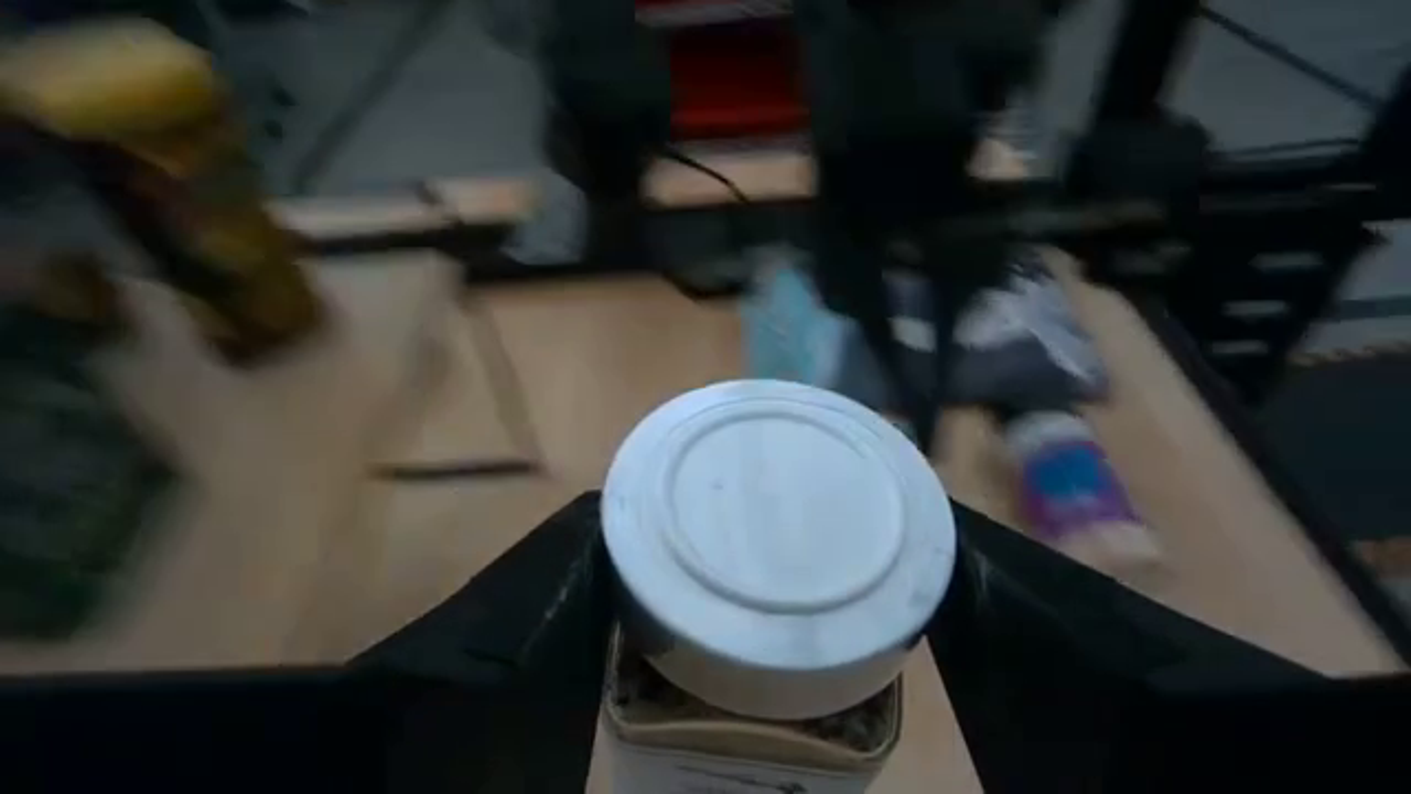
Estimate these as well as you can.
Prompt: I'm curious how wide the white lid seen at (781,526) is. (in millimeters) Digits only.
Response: 43

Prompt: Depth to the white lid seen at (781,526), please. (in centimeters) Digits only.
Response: 9

